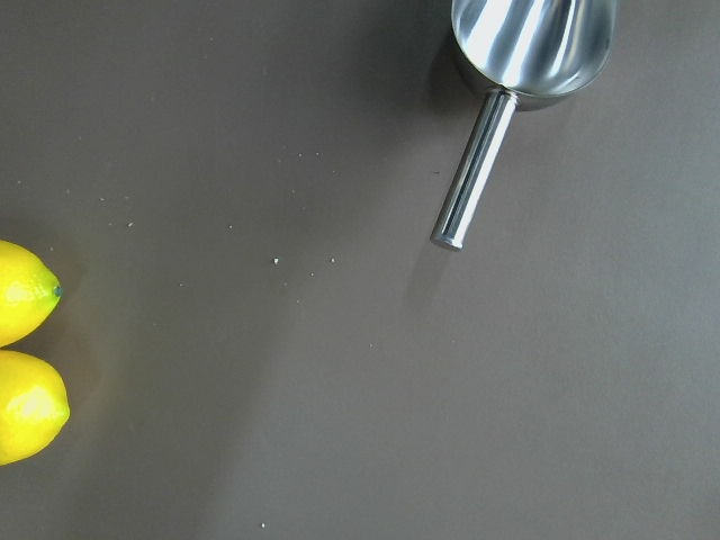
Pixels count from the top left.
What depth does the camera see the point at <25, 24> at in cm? 33.6
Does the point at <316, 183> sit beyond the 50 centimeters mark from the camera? No
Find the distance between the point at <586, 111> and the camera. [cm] 34.2
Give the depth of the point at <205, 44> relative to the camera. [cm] 33.7
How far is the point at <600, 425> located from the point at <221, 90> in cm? 33.4
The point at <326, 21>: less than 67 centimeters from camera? Yes
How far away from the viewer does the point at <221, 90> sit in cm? 33.8
